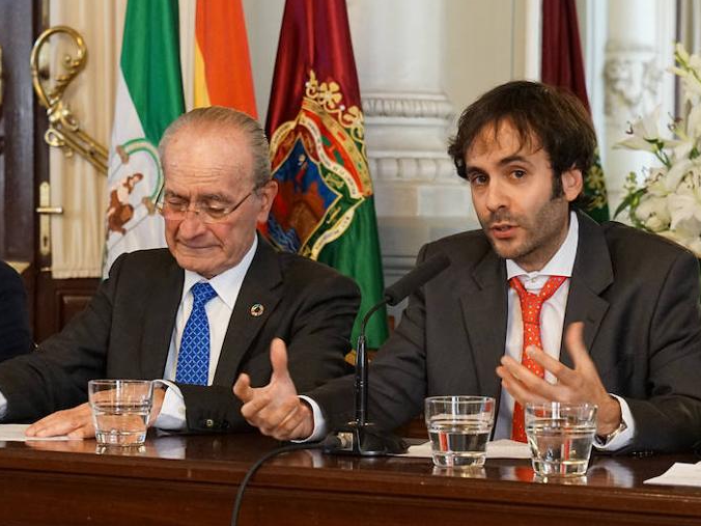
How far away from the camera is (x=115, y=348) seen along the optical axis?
334cm

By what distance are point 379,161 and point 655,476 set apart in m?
2.51

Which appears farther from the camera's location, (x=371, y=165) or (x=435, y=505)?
(x=371, y=165)

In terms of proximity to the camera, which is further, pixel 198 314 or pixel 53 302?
pixel 53 302

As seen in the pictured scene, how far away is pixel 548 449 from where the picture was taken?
2.25 m

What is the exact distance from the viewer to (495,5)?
4714 mm

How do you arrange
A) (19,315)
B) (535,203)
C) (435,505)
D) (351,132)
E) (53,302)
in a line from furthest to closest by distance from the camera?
(53,302) > (351,132) > (19,315) > (535,203) > (435,505)

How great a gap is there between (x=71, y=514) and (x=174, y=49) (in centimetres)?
230

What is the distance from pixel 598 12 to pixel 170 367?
2673 millimetres

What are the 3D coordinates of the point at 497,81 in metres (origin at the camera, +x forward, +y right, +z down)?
(4.73, 0.42, -0.51)

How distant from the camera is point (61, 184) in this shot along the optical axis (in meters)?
5.16

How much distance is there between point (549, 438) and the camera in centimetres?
225

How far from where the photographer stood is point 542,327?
120 inches

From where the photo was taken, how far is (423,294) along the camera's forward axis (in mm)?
3110

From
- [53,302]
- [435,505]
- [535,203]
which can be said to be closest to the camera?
[435,505]

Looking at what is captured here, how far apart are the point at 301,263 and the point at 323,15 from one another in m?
1.17

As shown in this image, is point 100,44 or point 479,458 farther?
point 100,44

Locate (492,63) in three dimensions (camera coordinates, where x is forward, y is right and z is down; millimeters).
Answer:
(4719, 400, -562)

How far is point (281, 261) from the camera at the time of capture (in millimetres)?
3401

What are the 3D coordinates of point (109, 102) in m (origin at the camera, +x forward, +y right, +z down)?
(5.06, -0.72, -0.48)

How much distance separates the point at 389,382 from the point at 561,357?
317 millimetres

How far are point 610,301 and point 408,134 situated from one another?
70.9 inches

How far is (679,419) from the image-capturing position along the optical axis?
2703mm
